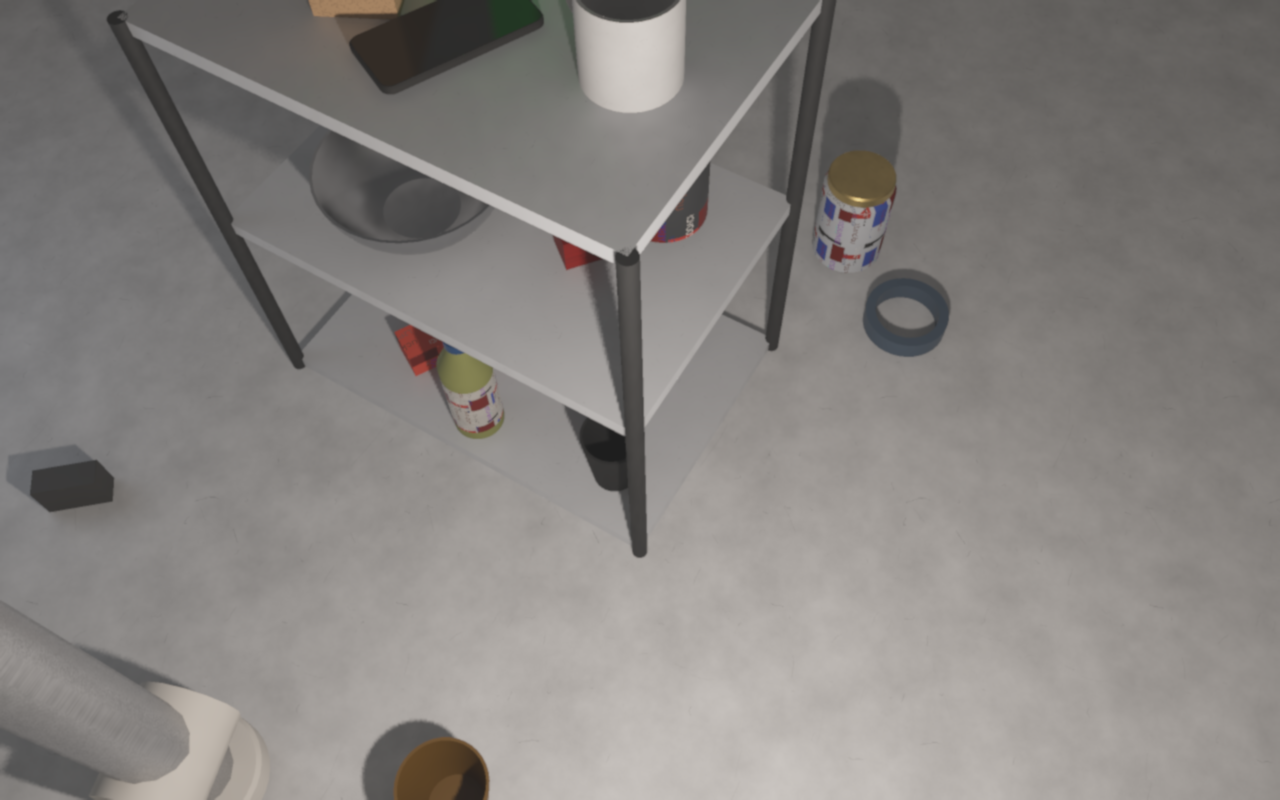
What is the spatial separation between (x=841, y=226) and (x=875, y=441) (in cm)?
26.0

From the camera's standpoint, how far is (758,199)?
43.24 inches

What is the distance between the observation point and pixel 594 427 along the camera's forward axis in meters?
1.181

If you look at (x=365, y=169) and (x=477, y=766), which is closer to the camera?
(x=477, y=766)

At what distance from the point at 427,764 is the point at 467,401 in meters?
0.371

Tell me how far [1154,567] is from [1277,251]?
1.620ft

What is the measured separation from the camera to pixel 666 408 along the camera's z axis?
1.268 metres

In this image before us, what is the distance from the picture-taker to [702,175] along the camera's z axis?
3.309 feet

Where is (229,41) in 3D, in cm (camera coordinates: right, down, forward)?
(-32.3, -28.2, 86.3)

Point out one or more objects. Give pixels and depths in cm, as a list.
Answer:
- phone [440,39]: 84.8 cm
- box [72,486]: 119.4 cm

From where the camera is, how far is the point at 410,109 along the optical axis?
2.698 feet

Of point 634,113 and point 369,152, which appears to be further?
point 369,152

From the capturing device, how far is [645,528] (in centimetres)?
113.2

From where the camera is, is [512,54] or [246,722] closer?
[512,54]

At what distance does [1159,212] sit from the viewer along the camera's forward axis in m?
1.422

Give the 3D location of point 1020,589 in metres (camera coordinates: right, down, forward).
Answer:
(0.404, 0.201, 1.166)

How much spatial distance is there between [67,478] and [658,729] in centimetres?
69.6

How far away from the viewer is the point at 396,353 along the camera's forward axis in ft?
4.305
